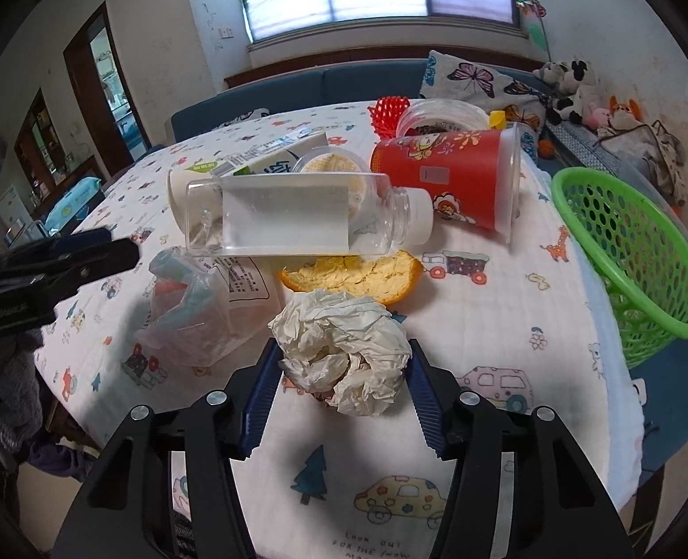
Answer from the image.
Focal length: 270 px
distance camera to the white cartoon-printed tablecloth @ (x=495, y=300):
15.6 cm
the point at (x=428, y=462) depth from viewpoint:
10.4 cm
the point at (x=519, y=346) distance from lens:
13.2 cm
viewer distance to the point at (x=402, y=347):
9.9 cm
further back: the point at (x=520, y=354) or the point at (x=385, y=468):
the point at (x=520, y=354)
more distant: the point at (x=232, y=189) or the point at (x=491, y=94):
the point at (x=491, y=94)
